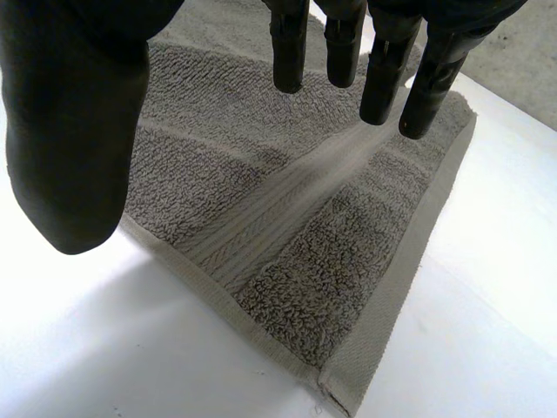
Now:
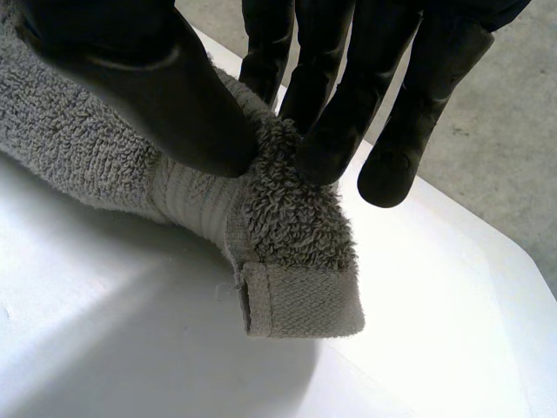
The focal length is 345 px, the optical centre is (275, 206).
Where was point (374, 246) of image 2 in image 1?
[532, 220]
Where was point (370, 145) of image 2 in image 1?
[514, 108]
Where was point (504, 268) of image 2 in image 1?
out of view
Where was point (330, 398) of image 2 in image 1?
[501, 358]
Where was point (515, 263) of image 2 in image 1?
out of view
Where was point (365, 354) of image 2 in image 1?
[532, 325]
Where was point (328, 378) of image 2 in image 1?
[498, 340]
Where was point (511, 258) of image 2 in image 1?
out of view
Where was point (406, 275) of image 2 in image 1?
out of view
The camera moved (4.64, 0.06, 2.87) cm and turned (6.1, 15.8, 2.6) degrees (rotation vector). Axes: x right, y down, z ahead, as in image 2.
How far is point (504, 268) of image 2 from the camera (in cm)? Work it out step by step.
Same point in image 1: out of view, so can't triangulate
Estimated depth ≈ 48.1 cm
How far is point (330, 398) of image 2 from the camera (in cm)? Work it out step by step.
Same point in image 1: (501, 358)
Lens distortion: small
Corrected for the turn = (501, 358) rotated by (-6.1, -15.8, -2.6) degrees = (397, 373)
Disparity in x = 397 − 330 = 67 px
Pixels from centre = 397 − 275 = 122 px
Depth = (focal length × move right − pixels from centre × move ahead) ÷ disparity = (345 × 4.64 − 122 × 2.87) ÷ 67 = (1600.8 − 350.14) ÷ 67 = 1250.66 ÷ 67 = 18.7 cm
